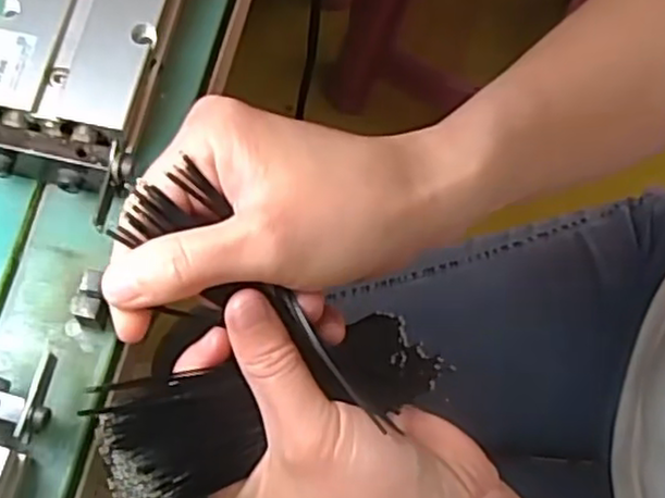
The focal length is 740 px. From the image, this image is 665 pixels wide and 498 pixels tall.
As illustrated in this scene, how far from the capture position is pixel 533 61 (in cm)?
28.2

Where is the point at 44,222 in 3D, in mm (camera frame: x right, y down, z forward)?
(-97, -9, 242)

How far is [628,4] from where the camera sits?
0.995 feet

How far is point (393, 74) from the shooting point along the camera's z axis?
3.343ft

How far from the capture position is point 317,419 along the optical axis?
22.3 cm

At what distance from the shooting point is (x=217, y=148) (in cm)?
22.6

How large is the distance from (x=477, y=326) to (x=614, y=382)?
84mm

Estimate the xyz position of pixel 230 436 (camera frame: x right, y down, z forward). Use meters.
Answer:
(-0.033, 0.060, 0.228)

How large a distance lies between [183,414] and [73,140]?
0.094 metres

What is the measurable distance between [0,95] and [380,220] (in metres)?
0.128

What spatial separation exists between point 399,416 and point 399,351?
0.029 metres

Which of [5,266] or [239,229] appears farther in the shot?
[5,266]

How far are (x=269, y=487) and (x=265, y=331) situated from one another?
5.1 centimetres

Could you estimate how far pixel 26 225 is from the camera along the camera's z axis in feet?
0.801

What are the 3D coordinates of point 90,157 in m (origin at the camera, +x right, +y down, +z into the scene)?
(-0.077, -0.028, 0.231)

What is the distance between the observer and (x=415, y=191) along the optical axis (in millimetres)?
236

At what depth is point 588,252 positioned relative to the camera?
46.5 cm

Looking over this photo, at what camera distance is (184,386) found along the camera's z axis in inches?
8.96

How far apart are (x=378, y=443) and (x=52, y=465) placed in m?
0.100
